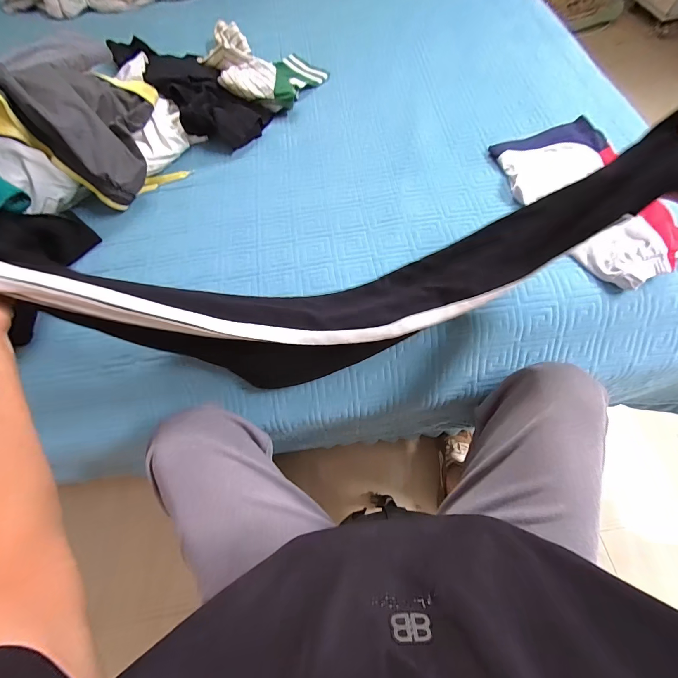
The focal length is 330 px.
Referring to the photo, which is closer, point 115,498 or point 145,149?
point 145,149

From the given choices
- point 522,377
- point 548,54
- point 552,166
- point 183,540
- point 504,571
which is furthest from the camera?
point 548,54

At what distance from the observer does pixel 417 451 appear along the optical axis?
2.865 feet

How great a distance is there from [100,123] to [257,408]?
597mm

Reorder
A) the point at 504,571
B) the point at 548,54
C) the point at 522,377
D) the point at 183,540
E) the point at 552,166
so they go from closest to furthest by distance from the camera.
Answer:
the point at 504,571
the point at 183,540
the point at 522,377
the point at 552,166
the point at 548,54

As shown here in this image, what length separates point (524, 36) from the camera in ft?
2.672

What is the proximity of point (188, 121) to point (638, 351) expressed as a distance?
0.941m

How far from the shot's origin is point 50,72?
0.600 meters

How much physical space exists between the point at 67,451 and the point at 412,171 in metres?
0.778

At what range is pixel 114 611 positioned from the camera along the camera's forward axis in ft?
2.420

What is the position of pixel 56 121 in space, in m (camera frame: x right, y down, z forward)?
(-0.477, -0.368, 0.552)

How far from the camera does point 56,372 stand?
1.633 ft

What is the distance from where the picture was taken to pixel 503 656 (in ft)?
0.635

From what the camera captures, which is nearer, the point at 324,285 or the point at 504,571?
the point at 504,571

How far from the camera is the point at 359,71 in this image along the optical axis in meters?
0.803

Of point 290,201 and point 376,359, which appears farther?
point 290,201

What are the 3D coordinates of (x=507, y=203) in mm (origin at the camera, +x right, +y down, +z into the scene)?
(309, -248, 598)

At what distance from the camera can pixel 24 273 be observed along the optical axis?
0.355 metres

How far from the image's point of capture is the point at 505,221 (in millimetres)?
424

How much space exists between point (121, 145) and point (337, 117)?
1.466 ft

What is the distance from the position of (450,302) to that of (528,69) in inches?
28.59

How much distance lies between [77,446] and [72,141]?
0.514 m

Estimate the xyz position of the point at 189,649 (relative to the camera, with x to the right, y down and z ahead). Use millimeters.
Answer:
(-94, 196, 206)
